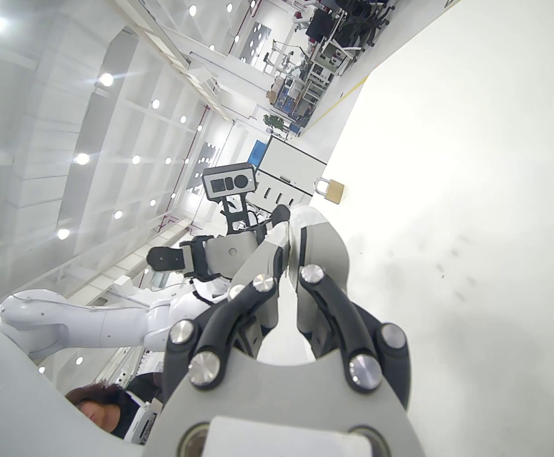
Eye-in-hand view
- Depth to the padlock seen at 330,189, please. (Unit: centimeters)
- The padlock seen at 330,189 sits about 44.7 cm away.
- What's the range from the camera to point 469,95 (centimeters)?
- Estimated at 21.4 cm.
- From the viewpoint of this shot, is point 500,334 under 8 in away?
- yes
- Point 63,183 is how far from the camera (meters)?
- Maybe 2.973 m.
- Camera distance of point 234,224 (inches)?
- It's about 12.8 in away.
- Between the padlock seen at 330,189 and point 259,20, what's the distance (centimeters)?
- I'd say 710.1 cm.
